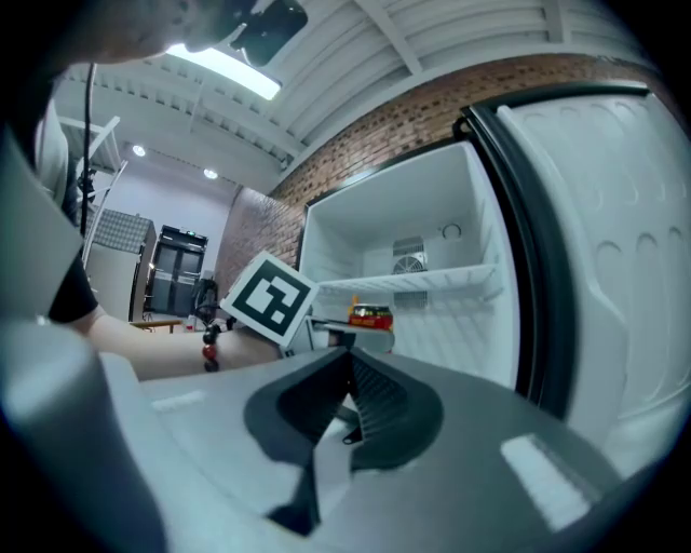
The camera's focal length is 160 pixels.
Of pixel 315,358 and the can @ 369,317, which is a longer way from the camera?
can @ 369,317
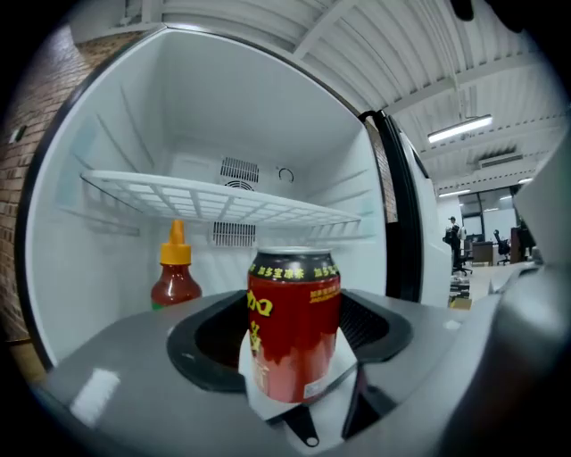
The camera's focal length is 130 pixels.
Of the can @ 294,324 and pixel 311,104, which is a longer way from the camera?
pixel 311,104
